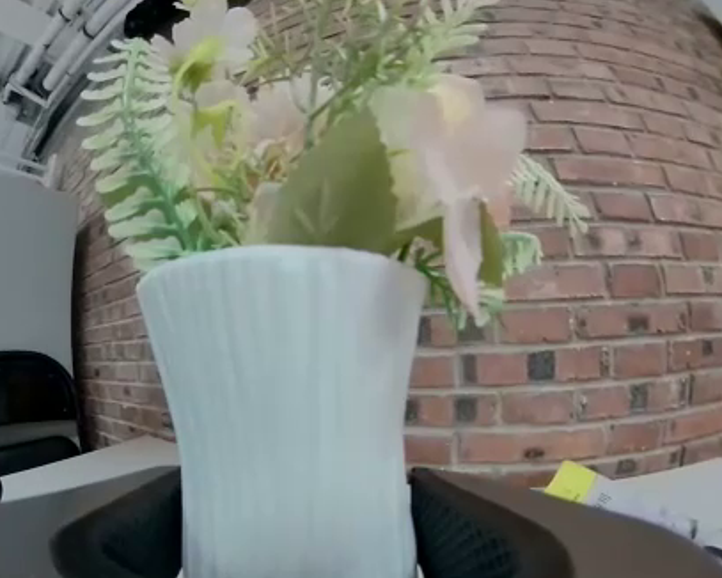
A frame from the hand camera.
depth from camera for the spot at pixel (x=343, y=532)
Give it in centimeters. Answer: 4.5
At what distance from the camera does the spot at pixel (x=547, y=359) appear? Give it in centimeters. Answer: 34.4
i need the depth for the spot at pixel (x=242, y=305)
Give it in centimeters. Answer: 4.7
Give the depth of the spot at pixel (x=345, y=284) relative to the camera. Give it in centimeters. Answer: 5.3
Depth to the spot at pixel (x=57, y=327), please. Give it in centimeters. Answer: 47.0
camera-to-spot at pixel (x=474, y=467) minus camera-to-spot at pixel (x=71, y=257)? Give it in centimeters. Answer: -21.3
